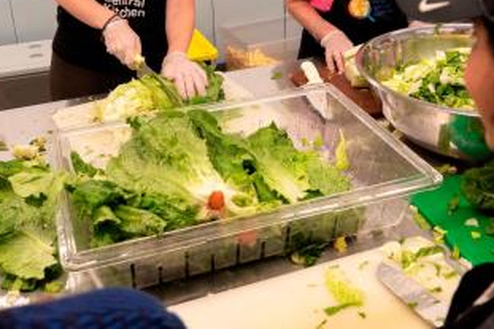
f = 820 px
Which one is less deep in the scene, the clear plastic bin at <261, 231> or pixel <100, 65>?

I'd say the clear plastic bin at <261, 231>.

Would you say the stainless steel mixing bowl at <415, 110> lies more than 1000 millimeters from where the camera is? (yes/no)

Yes

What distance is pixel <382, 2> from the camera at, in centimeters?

Depth: 233.3 centimeters.

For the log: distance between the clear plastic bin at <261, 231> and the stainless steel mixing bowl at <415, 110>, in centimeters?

Straight line: 43.6 centimeters.

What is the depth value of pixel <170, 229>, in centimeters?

Roughly 140.4 centimeters from the viewpoint.

